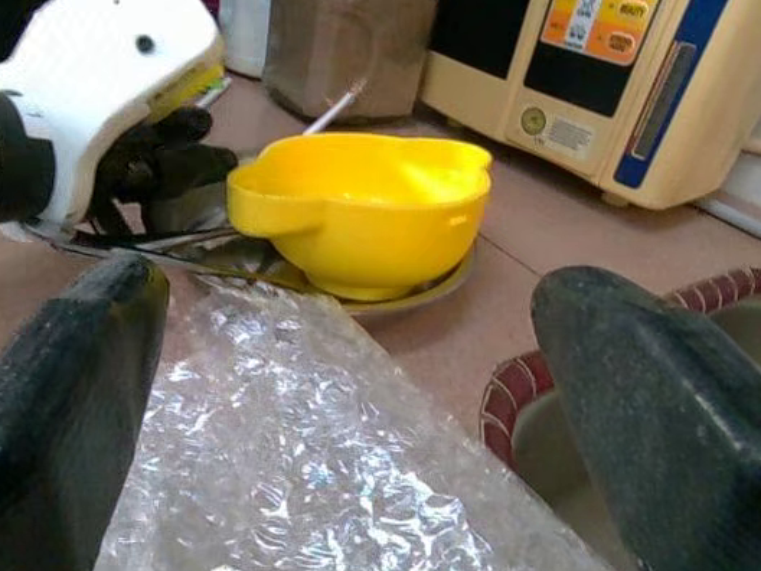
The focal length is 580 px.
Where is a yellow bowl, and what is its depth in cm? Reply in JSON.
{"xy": [362, 214], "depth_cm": 22.3}
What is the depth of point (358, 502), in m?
0.14
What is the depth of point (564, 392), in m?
0.09
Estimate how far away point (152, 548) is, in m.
0.13
